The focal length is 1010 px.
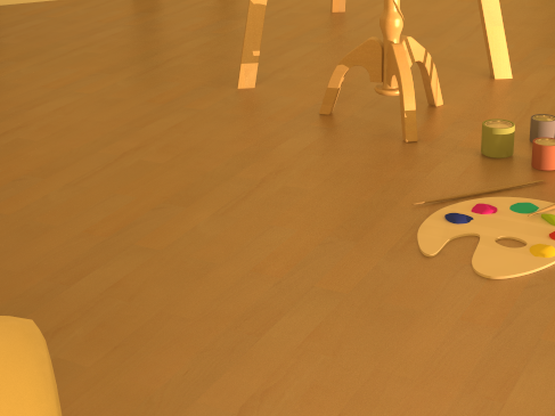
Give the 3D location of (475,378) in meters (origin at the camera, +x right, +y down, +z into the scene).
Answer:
(0.29, 0.25, 1.55)

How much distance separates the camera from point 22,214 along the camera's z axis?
6.97 ft

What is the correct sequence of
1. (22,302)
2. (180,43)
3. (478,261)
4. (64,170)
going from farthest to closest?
(180,43)
(64,170)
(478,261)
(22,302)

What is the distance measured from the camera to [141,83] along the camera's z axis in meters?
3.03

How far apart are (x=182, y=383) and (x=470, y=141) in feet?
3.97

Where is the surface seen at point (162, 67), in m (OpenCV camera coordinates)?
(-0.37, -0.45, 3.19)

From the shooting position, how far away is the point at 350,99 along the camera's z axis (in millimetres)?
2831

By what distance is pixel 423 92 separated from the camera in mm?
2873

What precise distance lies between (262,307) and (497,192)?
2.29ft

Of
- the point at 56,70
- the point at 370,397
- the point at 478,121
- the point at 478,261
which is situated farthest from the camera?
the point at 56,70

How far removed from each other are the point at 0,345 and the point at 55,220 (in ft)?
4.45

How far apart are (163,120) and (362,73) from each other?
70 centimetres

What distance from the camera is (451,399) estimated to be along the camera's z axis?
1.50 metres

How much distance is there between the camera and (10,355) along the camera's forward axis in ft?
2.50

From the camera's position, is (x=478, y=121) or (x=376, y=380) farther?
(x=478, y=121)

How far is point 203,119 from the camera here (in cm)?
270

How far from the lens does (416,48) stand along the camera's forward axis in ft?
8.64

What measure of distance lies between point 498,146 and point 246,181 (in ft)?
1.93

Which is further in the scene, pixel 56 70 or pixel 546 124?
pixel 56 70

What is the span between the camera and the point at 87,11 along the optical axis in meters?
4.01

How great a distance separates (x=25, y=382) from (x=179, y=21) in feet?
10.4

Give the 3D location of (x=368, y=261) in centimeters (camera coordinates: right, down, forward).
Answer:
(17, 10, 191)

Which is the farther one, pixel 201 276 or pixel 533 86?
pixel 533 86
